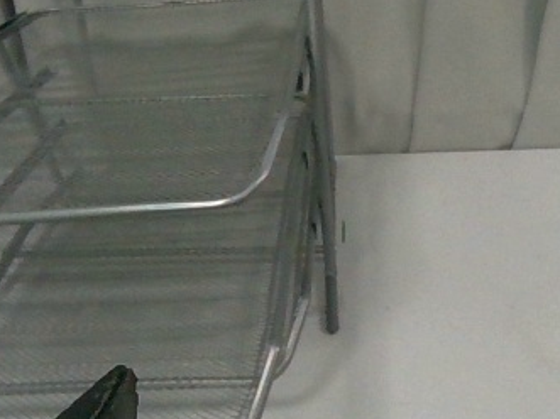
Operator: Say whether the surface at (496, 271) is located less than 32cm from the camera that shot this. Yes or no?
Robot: no
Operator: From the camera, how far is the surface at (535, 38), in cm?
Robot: About 64.6cm.
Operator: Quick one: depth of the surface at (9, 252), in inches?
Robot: That's 23.7in.
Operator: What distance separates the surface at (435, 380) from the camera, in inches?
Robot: Looks like 17.6in.
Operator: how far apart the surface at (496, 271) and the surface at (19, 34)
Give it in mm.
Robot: Approximately 489mm.
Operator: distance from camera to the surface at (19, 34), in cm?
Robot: The surface at (19, 34) sits about 65.6cm away.
